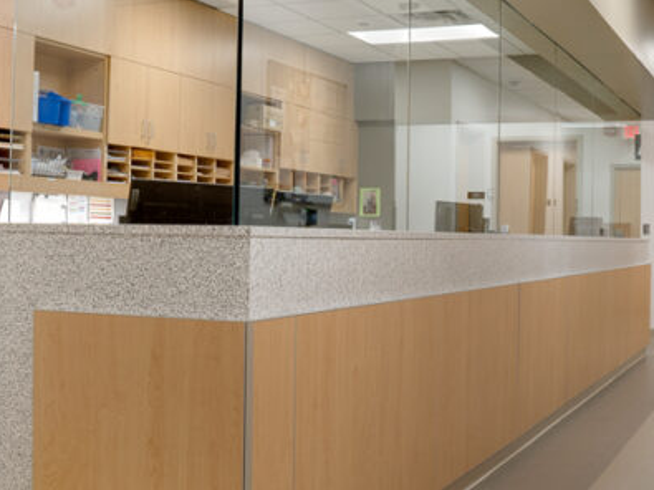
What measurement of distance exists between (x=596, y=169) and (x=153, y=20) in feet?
14.1

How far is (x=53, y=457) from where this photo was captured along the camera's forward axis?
2614mm

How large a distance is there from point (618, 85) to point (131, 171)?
220 inches

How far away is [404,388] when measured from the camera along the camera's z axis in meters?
3.22

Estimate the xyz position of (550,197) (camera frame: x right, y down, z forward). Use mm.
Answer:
(1293, -274, 5566)

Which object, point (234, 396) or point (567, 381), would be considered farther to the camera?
point (567, 381)

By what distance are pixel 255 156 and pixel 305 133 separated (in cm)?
41

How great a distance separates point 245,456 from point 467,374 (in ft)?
5.43

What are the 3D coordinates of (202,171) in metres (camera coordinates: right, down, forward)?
(-0.37, -0.22, 2.83)

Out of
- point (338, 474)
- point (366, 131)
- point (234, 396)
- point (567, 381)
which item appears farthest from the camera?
point (567, 381)

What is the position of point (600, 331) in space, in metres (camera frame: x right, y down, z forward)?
(1.87, 0.59, 6.59)

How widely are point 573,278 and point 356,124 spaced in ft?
9.72

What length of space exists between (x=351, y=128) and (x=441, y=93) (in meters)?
0.79

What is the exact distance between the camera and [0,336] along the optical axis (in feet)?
8.89

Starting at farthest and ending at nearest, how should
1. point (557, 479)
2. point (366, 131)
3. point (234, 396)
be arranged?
1. point (557, 479)
2. point (366, 131)
3. point (234, 396)

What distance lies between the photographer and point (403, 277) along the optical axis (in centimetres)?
325

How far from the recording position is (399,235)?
3.24 m

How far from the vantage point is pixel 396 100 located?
347 cm

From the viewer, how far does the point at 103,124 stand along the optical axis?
327cm

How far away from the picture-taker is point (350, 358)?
286cm

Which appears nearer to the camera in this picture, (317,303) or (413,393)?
(317,303)

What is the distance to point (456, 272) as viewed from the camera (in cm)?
378

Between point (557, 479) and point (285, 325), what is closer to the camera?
point (285, 325)
